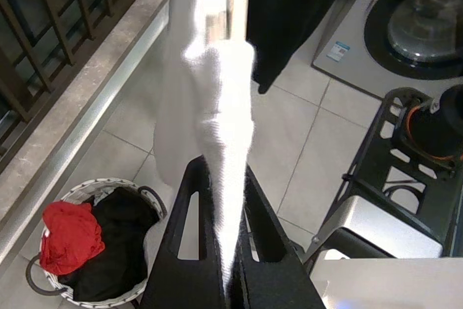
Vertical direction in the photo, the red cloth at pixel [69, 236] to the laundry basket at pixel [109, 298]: down.
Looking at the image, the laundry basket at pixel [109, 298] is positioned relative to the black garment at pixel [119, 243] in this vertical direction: down.
